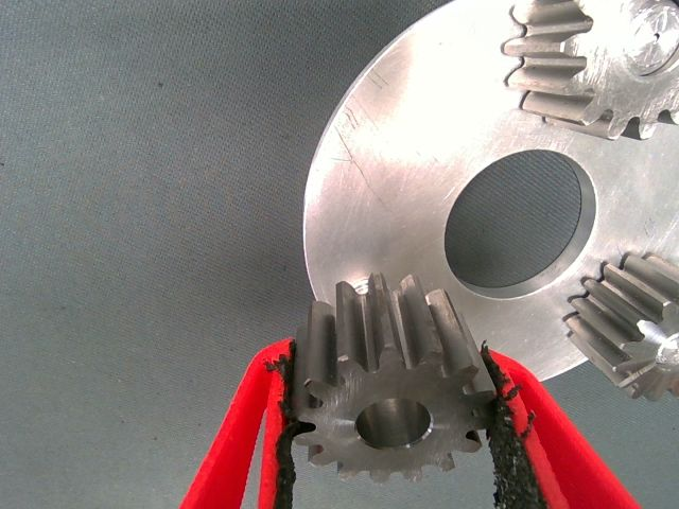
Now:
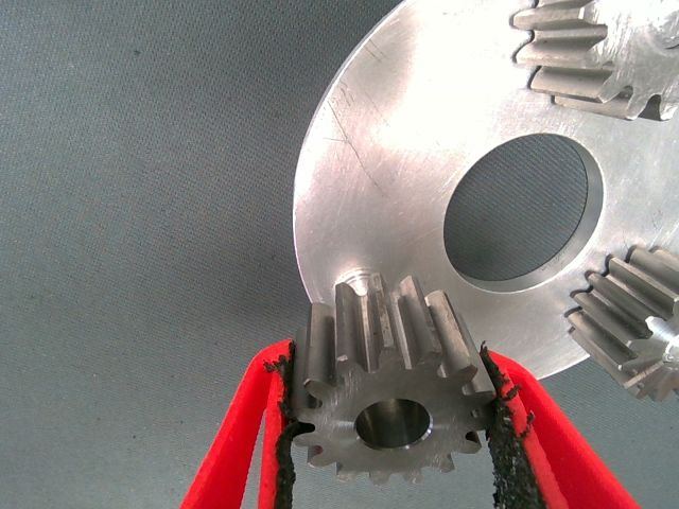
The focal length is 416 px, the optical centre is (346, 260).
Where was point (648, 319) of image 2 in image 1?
[640, 323]
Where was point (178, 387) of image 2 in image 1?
[197, 391]
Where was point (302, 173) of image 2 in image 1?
[312, 190]
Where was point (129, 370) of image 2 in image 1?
[151, 375]
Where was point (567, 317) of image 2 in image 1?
[565, 321]
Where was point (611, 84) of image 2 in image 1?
[593, 108]
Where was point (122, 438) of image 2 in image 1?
[144, 440]
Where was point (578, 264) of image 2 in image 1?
[574, 271]
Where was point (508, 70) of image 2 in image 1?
[501, 92]
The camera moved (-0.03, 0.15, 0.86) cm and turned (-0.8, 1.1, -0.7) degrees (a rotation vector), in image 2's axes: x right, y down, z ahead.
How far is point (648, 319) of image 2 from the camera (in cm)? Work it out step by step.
Same point in image 1: (640, 323)
Lens distortion: small
Without the rotation = (640, 323) rotated by (0.8, -1.1, 0.7) degrees = (627, 320)
Disparity in x = 627 − 648 = -21 px
Pixels from centre = 627 − 346 = 281 px
Depth = (focal length × move right − pixels from centre × move ahead) ÷ disparity = (416 × (-0.03) − 281 × 0.86) ÷ (-21) = (-12.48 − 241.66) ÷ (-21) = -254.14 ÷ (-21) = 12.1 cm
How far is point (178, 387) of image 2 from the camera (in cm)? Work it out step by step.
Same point in image 1: (197, 391)
Lens distortion: small
Without the rotation = (197, 391) rotated by (0.8, -1.1, 0.7) degrees = (187, 384)
Disparity in x = 187 − 178 = 9 px, too small to triangulate
Estimated depth ≈ 14.7 cm
